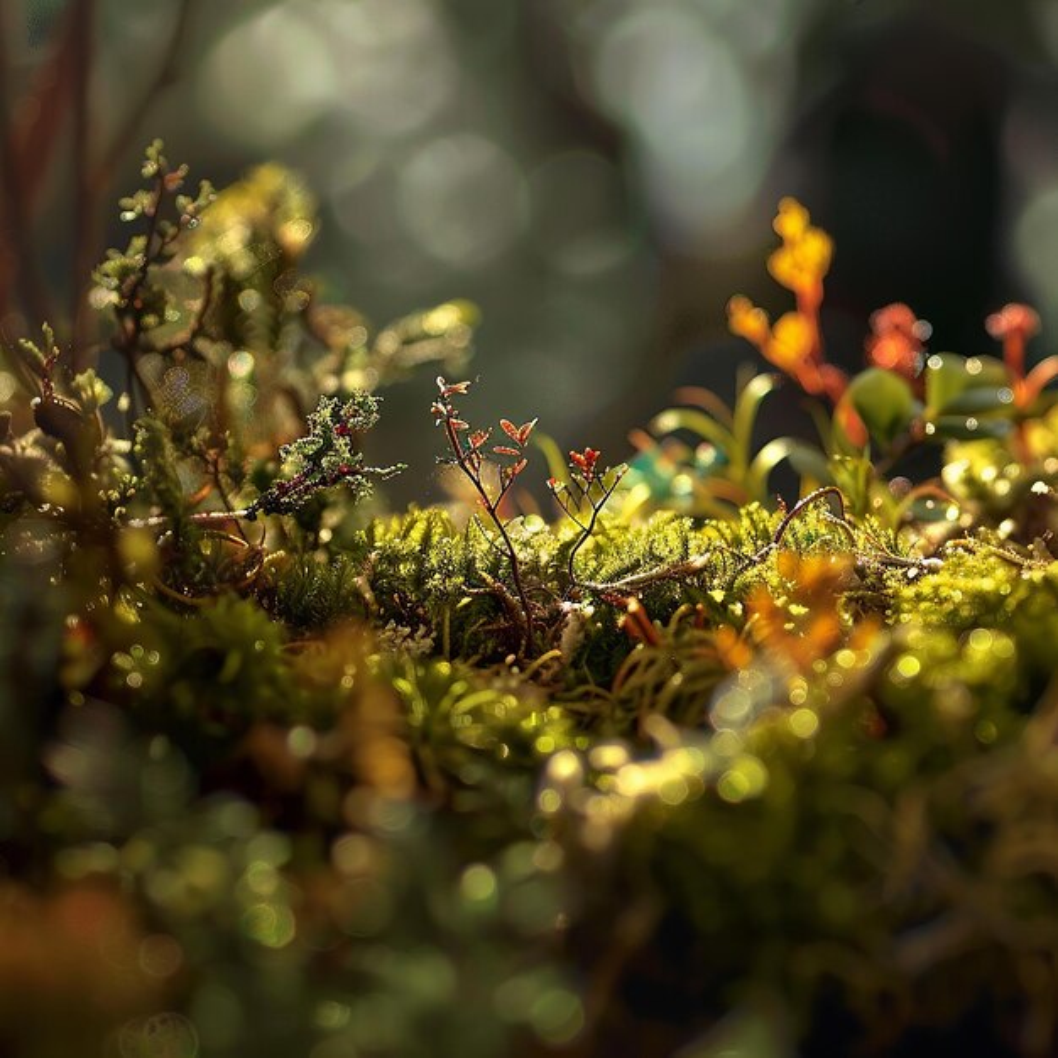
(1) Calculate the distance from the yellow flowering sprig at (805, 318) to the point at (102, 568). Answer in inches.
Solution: 5.8 inches
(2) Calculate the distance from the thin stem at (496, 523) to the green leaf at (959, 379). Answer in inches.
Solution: 4.3 inches
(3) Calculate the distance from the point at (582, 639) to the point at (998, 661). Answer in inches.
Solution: 2.3 inches
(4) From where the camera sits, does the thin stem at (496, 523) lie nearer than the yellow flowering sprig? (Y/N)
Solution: Y
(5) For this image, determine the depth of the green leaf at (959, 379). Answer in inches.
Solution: 12.4 inches
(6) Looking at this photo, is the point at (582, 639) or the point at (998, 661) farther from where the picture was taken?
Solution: the point at (582, 639)
